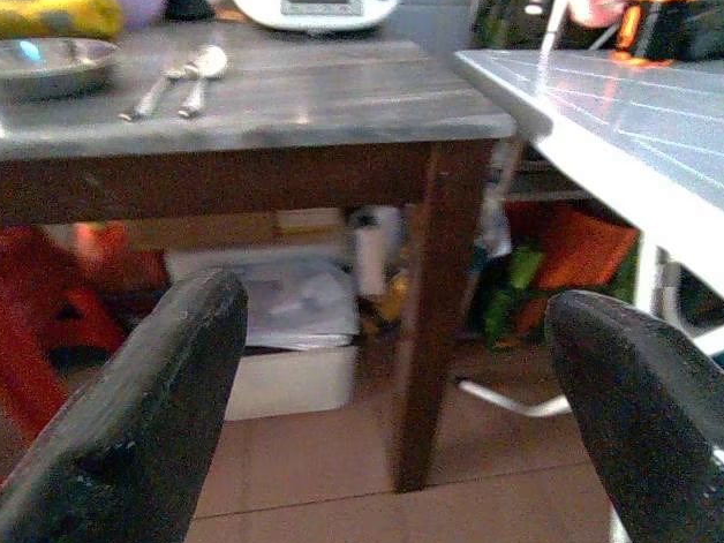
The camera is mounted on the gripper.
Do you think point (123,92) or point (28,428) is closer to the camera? point (123,92)
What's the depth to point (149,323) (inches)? 3.0
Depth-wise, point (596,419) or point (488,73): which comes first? point (596,419)
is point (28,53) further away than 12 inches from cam Yes
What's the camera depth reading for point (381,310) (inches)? 41.8
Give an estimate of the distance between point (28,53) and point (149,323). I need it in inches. 23.6
